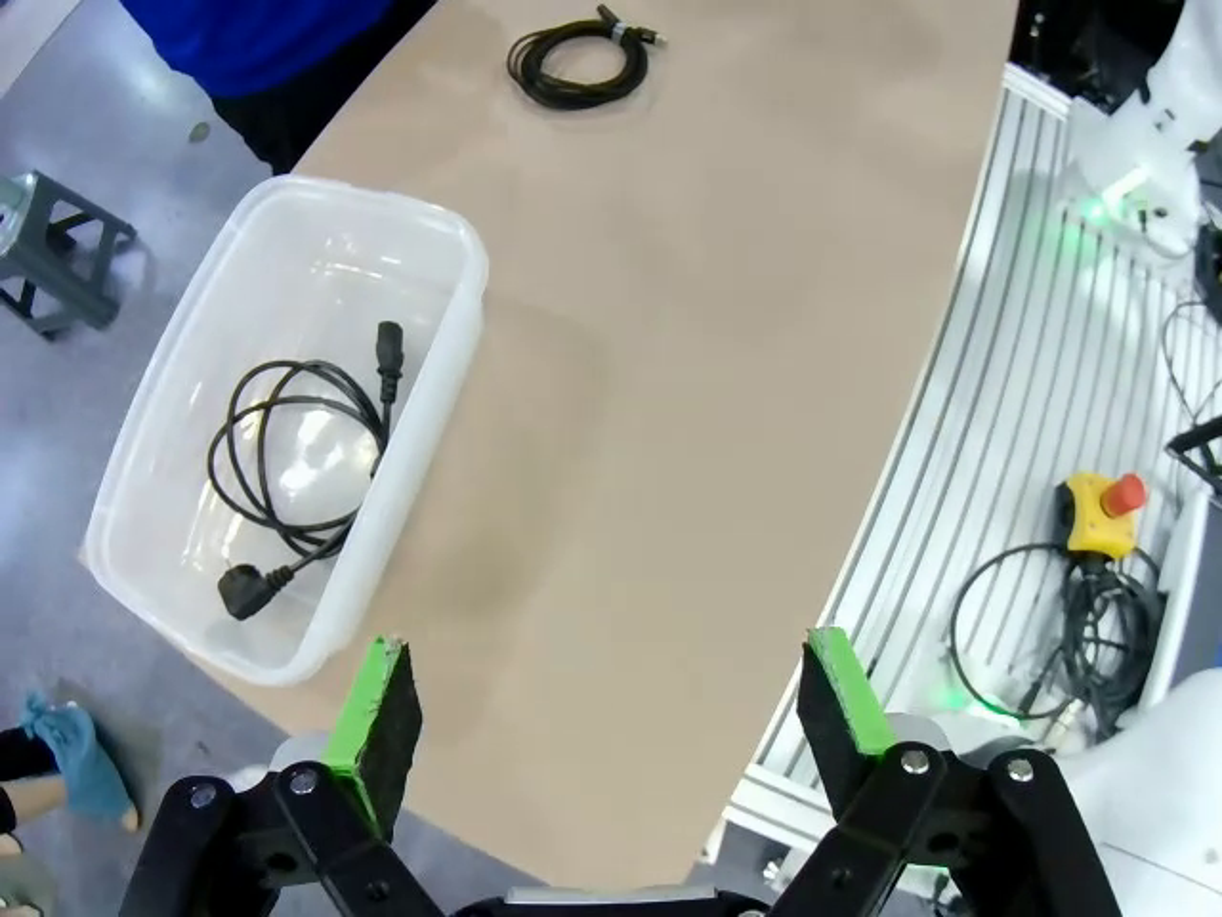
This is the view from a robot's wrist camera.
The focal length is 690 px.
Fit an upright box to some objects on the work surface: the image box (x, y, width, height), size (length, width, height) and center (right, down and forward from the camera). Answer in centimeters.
- clear plastic bin: [86, 178, 401, 508], [33.2, 22.0, 11.2], [-23.0, -2.4, 46.8] cm

